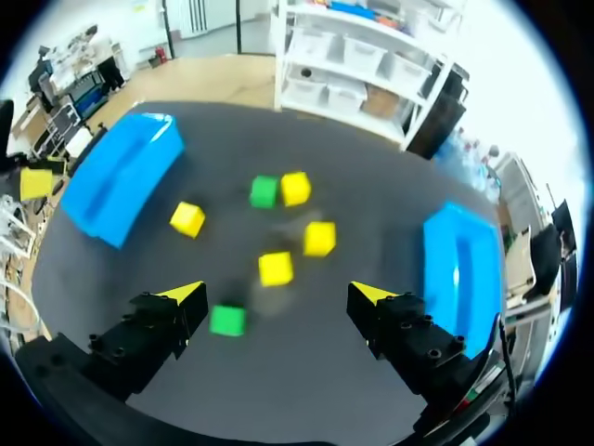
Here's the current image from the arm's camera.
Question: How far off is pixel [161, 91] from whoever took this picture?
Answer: 1.699 m.

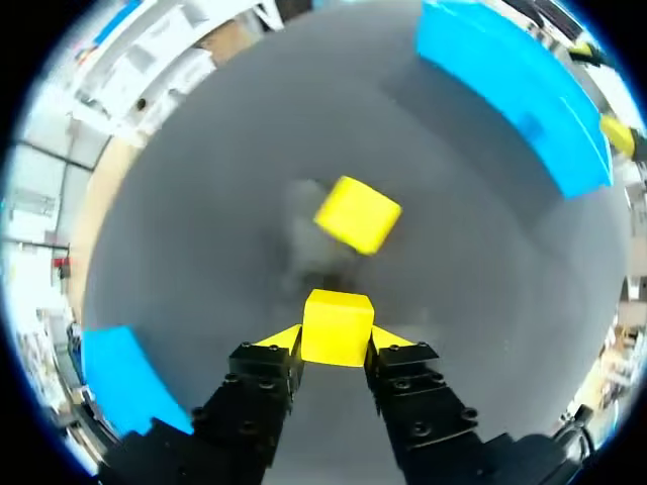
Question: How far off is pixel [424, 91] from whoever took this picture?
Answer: 0.141 m.

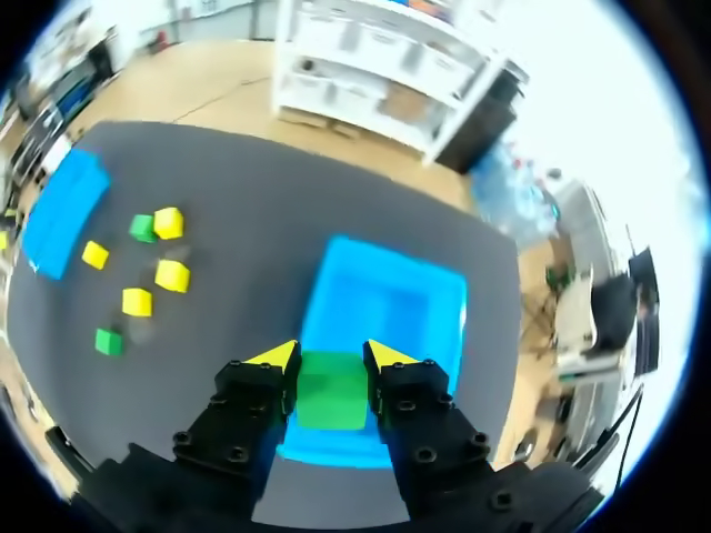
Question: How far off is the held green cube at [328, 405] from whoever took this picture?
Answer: 0.095 m.

